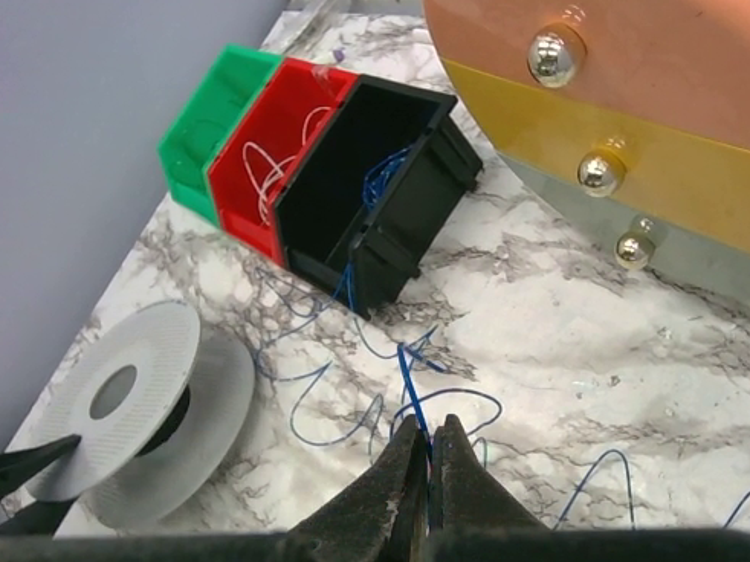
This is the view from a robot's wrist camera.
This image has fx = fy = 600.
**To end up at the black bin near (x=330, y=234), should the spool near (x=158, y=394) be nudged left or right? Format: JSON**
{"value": "right"}

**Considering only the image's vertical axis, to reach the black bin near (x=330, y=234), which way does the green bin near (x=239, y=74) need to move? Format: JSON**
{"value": "down"}

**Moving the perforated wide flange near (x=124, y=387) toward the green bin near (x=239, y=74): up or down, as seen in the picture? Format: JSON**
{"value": "up"}

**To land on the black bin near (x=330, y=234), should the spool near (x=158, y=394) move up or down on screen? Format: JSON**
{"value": "up"}

